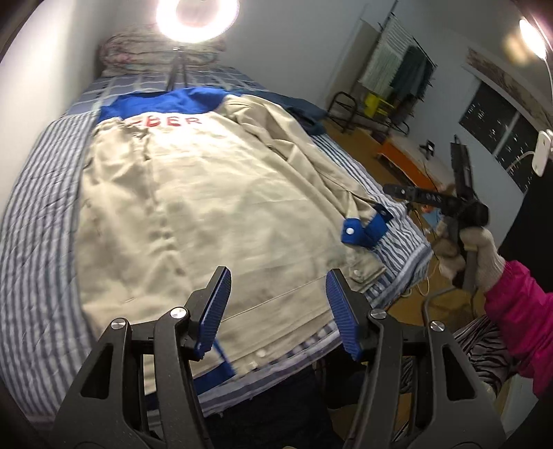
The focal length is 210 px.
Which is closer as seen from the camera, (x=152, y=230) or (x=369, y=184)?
(x=152, y=230)

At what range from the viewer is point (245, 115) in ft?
1.637

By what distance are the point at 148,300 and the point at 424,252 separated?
1.981ft

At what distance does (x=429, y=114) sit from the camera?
2.314 meters

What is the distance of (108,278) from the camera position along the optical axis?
0.645 ft

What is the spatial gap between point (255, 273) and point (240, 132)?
0.374 metres

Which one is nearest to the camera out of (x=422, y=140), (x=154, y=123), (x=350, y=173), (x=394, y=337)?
(x=394, y=337)

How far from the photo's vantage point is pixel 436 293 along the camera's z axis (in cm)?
78.3

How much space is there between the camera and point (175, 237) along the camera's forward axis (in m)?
0.270

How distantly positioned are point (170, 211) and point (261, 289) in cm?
17.6

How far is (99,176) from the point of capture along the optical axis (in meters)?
0.266

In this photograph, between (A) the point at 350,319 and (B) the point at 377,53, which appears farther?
(B) the point at 377,53

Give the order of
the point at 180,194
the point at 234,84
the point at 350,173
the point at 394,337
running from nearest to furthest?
the point at 394,337
the point at 180,194
the point at 350,173
the point at 234,84

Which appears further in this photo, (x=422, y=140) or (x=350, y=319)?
(x=422, y=140)

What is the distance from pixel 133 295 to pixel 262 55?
1992 millimetres

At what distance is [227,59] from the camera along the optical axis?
136.0 cm

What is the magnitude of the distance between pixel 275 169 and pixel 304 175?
63 millimetres

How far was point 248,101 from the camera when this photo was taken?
0.527m

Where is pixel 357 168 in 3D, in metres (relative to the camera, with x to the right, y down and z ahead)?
(0.272, -0.171, 0.657)

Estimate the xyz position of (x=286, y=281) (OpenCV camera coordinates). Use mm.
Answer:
(15, 84, 282)

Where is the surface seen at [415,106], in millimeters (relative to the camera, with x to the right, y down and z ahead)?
(2180, -1764, 2452)

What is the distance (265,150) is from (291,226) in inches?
8.45

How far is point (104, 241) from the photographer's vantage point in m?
0.223
